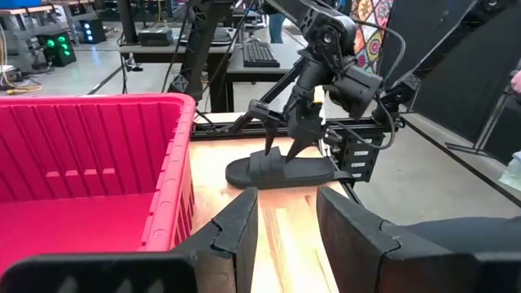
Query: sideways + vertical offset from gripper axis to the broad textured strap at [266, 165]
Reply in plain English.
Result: It's 4 millimeters left and 158 millimeters down.
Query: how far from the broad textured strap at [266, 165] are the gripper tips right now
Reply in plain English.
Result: Distance from the fingertips to the broad textured strap at [266, 165]: 424 millimeters.
